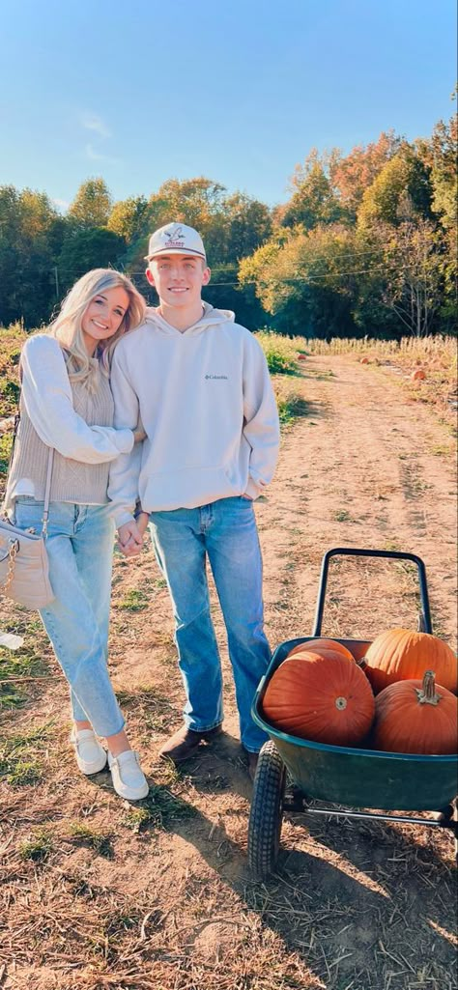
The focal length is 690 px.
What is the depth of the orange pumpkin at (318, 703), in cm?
204.1
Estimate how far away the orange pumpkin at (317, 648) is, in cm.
227.9
